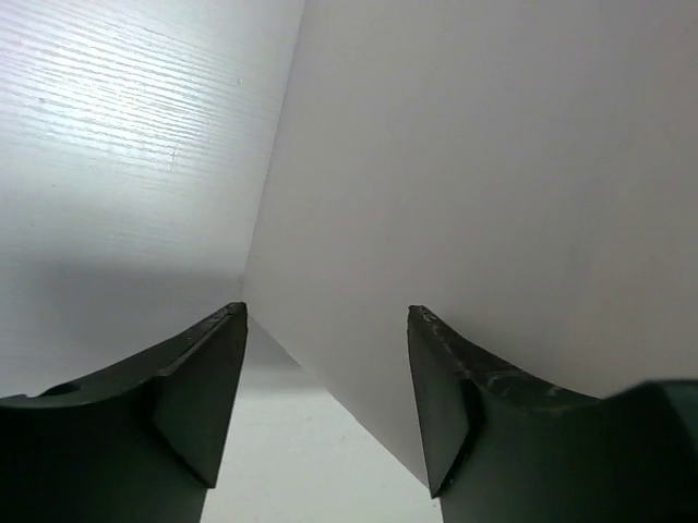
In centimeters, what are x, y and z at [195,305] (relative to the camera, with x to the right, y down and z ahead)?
(-10.2, 2.8, 30.0)

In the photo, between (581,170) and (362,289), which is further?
(362,289)

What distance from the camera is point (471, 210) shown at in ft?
0.471

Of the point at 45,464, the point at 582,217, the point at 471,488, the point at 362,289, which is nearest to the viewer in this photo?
the point at 45,464

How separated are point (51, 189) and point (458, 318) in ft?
0.771

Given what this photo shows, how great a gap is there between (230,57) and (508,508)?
0.941ft

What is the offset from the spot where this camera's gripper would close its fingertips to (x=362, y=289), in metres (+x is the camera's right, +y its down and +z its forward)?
(0.015, -0.006, 0.044)

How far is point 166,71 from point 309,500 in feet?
1.220

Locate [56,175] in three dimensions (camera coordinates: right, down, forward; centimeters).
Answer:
(-16.2, -5.1, 24.2)

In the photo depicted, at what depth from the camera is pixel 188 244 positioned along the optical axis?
0.288 meters

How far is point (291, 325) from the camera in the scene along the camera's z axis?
0.812 feet

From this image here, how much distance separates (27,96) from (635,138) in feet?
0.909

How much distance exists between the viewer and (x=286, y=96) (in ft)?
0.960

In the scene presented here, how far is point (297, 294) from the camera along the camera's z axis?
24.6 centimetres

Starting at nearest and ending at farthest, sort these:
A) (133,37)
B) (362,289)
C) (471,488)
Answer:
1. (471,488)
2. (362,289)
3. (133,37)

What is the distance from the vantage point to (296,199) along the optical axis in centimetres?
25.9

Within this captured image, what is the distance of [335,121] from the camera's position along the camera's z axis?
9.08 inches

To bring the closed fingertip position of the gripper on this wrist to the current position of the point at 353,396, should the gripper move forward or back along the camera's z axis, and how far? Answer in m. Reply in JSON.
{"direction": "forward", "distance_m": 0.044}

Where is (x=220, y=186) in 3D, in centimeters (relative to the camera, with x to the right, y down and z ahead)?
(-8.1, -5.3, 29.0)

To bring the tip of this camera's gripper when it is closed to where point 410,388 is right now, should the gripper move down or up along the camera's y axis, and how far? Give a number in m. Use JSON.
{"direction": "down", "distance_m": 0.030}

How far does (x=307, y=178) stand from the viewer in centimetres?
25.1

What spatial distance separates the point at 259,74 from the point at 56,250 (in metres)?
0.168

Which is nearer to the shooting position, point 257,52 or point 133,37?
point 133,37

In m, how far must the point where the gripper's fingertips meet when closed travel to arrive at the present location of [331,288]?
0.067

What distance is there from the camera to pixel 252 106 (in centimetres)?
28.8

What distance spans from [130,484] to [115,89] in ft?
0.797
